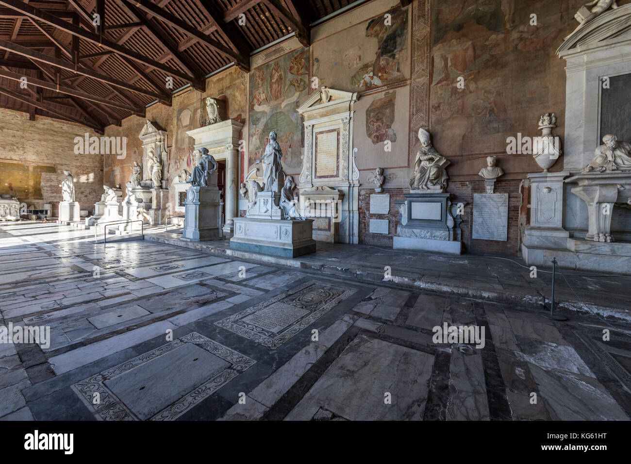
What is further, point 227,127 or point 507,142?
point 227,127

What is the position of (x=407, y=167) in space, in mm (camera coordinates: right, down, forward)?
(2772, -1938, 7602)

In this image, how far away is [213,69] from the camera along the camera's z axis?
12867mm

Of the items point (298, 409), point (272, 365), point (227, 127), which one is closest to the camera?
point (298, 409)

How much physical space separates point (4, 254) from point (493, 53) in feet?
44.0

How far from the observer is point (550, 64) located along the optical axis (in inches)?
230

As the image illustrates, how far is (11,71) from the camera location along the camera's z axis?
1487 cm

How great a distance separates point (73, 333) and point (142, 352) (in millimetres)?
976

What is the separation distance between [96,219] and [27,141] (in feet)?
38.8

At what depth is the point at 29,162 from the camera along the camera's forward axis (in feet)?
60.6

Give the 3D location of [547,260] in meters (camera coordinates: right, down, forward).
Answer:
(4.67, 0.57, 5.08)

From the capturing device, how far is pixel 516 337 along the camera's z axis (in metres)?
2.59

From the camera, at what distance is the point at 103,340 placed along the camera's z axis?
241 cm

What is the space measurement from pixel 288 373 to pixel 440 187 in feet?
21.4

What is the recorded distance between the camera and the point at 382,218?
8.04 metres

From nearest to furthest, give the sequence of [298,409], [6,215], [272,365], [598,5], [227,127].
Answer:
[298,409]
[272,365]
[598,5]
[227,127]
[6,215]

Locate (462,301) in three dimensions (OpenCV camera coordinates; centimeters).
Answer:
(210, 99, 360)

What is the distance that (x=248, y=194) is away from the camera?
37.7 feet

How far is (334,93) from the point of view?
8906 mm

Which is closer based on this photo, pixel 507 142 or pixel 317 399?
pixel 317 399

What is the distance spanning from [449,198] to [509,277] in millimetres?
3041

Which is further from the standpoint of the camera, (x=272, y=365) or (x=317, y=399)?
(x=272, y=365)

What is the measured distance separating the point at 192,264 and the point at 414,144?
682 centimetres
